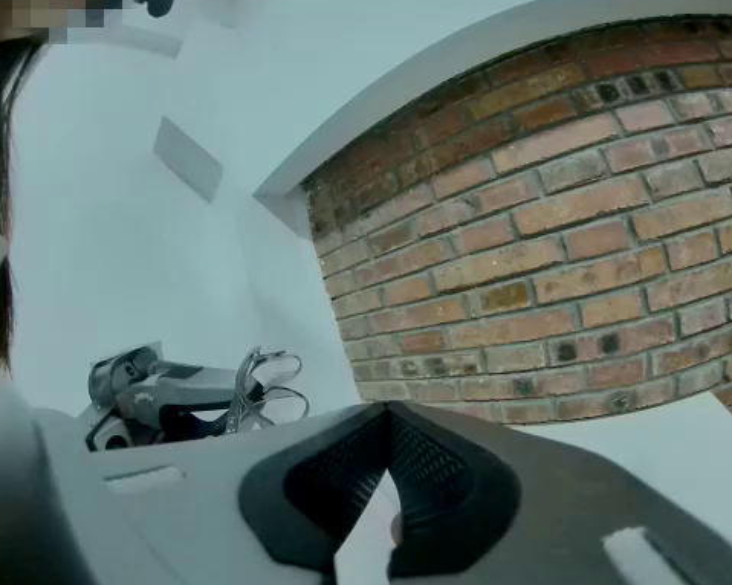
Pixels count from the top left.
<question>What's the distance to the spot at (x=393, y=290) from the camera position? Report lengths in centimetres.</question>
<answer>50.6</answer>
<question>Is it more than 20cm from the camera to the spot at (x=576, y=251)?</question>
<answer>Yes</answer>
<question>How much further from the lens than the spot at (x=479, y=228) is the spot at (x=237, y=115)? Report lengths in centimetres.</question>
<answer>9.7</answer>
